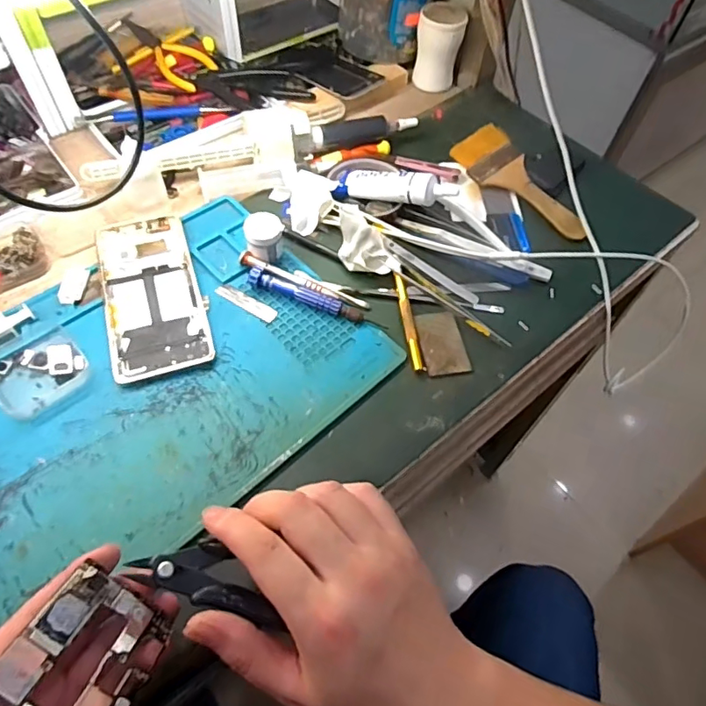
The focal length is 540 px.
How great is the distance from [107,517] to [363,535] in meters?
0.192

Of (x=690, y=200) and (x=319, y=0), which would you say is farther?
(x=690, y=200)

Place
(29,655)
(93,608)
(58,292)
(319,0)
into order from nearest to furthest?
(29,655), (93,608), (58,292), (319,0)

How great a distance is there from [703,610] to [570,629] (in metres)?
0.641

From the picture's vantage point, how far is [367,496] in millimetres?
294

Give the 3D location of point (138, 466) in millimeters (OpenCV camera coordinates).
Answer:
(-150, 79, 384)

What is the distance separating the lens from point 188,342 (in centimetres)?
42.8

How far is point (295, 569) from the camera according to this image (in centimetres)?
25.4

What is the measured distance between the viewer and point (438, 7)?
0.594 m

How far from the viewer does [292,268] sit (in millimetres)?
481

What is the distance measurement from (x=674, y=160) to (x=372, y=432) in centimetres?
195.6

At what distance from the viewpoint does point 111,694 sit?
24.9cm

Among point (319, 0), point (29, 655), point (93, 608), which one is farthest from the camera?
point (319, 0)

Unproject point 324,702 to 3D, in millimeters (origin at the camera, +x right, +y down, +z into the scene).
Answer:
(-12, 154, 245)

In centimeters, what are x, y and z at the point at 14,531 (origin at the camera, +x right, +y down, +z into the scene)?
(-21.9, 11.4, 35.8)

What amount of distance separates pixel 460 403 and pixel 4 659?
1.016ft

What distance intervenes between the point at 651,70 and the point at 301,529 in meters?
1.206

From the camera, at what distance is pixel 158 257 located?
0.474 meters

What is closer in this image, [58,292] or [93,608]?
[93,608]

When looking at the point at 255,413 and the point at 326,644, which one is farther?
the point at 255,413

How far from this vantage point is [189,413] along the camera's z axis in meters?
0.406

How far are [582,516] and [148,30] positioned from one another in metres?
1.182

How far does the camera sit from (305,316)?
0.457 meters
